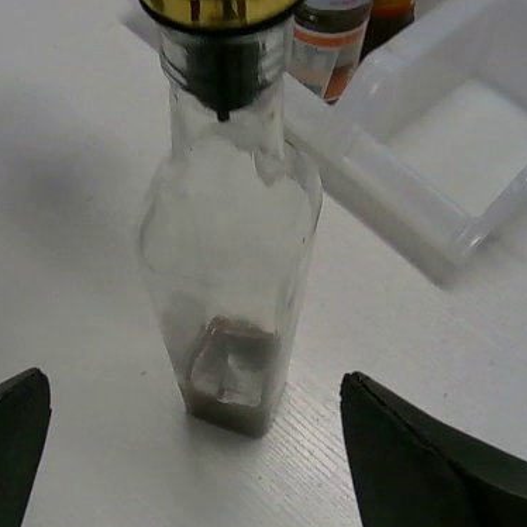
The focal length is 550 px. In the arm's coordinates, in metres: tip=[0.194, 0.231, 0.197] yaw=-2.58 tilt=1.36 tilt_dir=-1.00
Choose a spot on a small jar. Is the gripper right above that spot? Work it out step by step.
Small jar: pixel (334, 11)
Where the gripper would land: (221, 499)
Gap right in the image ≈ 0.078 m
Gap up in the image ≈ 0.291 m
Image right, in the arm's axes = (cos(yaw), sin(yaw)) = (cos(-2.58), sin(-2.58)) = (-0.846, -0.533)
Image up, in the arm's axes = (-sin(yaw), cos(yaw)) = (0.533, -0.846)
Move = gap right × image right + gap up × image up = 0.078 × (-0.846, -0.533) + 0.291 × (0.533, -0.846) = (0.089, -0.288) m
Target = tip + move = (0.194, 0.231) + (0.089, -0.288) = (0.283, -0.057) m
Distance to move = √(0.089² + (-0.288)²) = 0.301 m
Lined up (within 0.02 m)? 0.301 ≥ 0.02, so no
